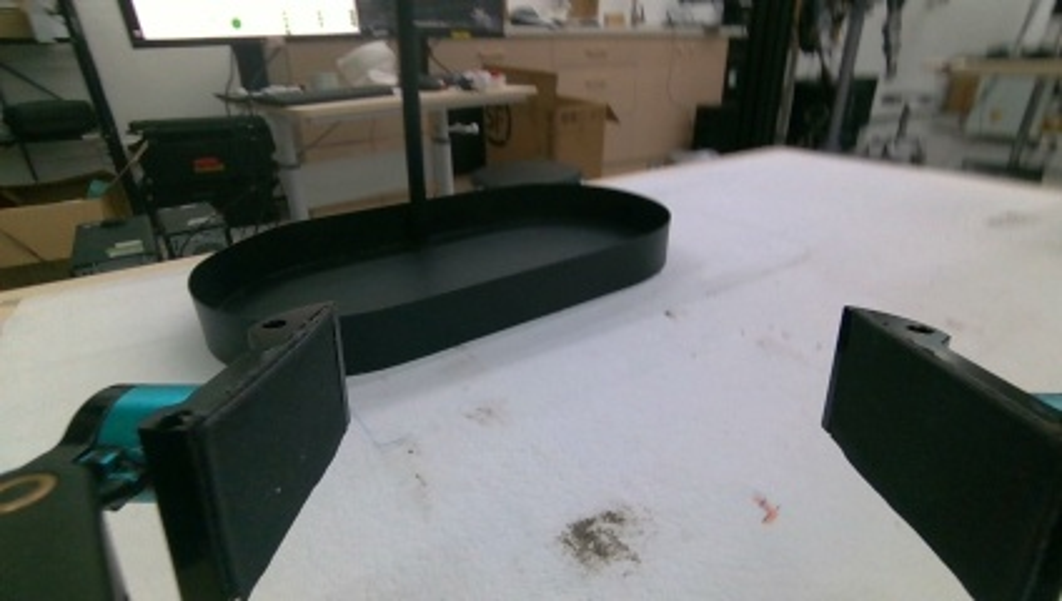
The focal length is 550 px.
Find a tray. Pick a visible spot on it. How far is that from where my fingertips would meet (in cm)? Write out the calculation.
Where the fingertips would meet: pixel (577, 336), depth ≈ 11.4 cm
Tray: pixel (437, 274), depth ≈ 35.7 cm
Forward = object depth - fingertip depth = 35.7 - 11.4 = 24.3 cm
Right of the fingertips ≈ -7.1 cm
Down from the fingertips ≈ -2.5 cm
Distance = √(forward² + right² + down²) = √(24.3² + (-7.1)² + (-2.5)²) = 25.4 cm
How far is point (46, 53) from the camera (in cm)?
237.1
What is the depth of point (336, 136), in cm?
191.2
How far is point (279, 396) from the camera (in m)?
0.071
